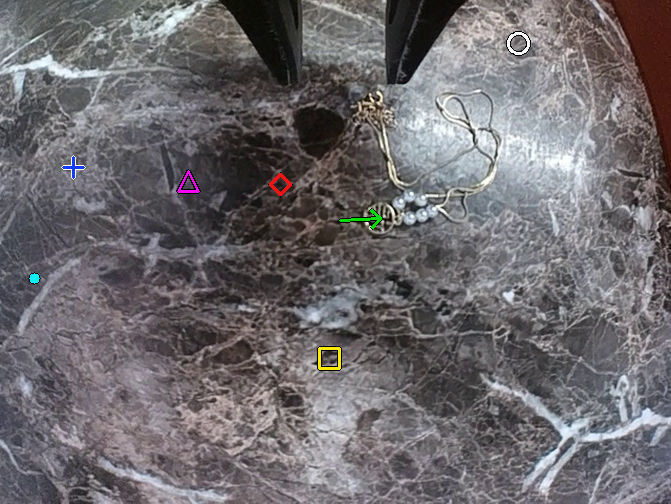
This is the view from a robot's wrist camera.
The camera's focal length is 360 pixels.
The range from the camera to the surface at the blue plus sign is four inches.
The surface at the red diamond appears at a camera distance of four inches.
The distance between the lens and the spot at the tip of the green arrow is four inches.
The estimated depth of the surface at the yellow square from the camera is four inches.
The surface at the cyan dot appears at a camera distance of four inches.
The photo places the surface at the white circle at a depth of five inches.
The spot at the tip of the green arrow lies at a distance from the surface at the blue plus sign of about four inches.
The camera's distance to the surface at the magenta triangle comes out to four inches.
